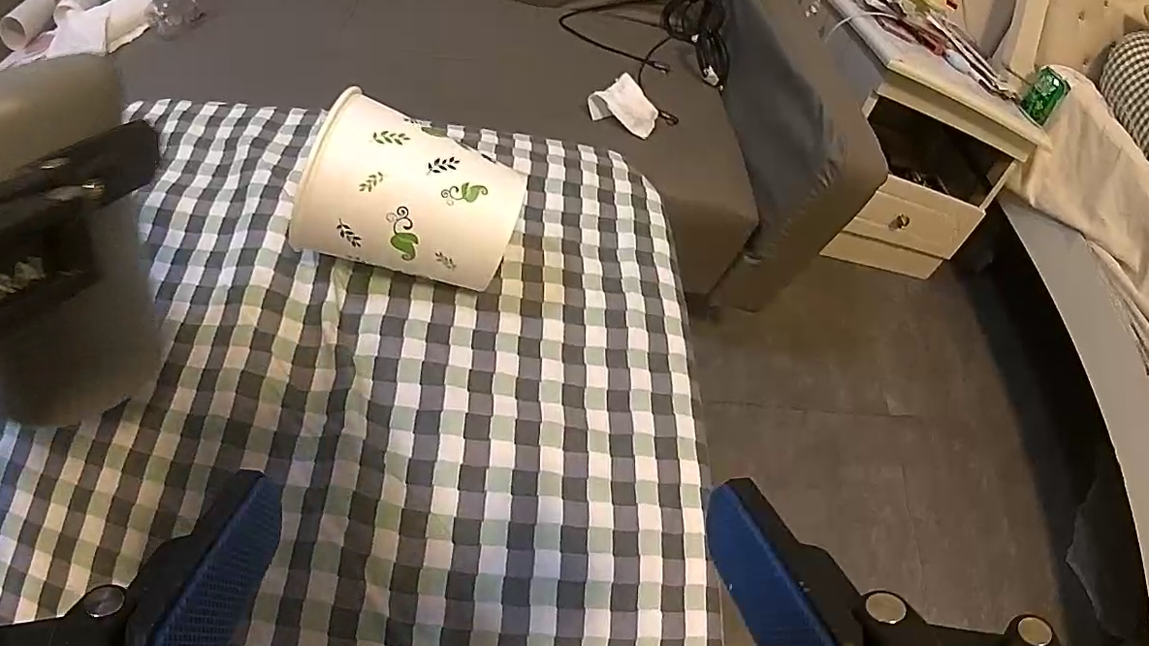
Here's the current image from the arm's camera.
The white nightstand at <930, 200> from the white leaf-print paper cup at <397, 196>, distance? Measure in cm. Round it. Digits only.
115
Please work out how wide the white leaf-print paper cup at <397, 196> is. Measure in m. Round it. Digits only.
0.06
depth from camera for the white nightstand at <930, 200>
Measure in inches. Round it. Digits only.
37
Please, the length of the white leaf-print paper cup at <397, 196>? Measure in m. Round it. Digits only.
0.08
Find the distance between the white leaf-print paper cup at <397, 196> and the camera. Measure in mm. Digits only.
216
